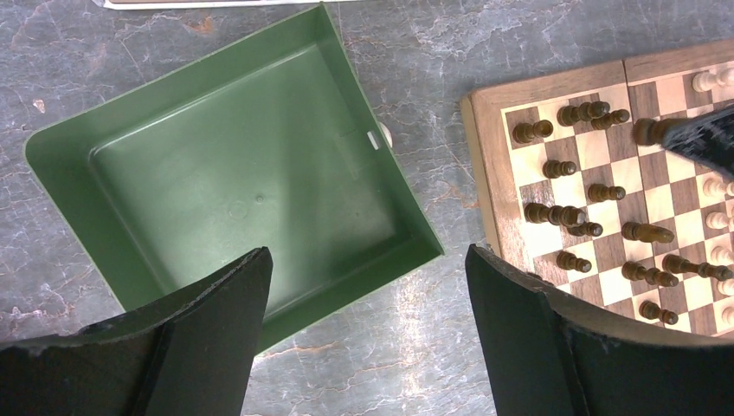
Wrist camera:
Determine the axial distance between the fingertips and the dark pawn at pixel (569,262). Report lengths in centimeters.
~8.1 centimeters.

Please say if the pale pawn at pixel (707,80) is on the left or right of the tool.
Right.

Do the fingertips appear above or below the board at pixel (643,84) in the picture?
Below.

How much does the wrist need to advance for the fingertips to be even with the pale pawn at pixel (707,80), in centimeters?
~21.1 centimeters.

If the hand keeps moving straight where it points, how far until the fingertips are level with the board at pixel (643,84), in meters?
~0.207 meters.

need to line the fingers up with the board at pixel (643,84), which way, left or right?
Right.

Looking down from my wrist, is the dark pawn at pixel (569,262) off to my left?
No.

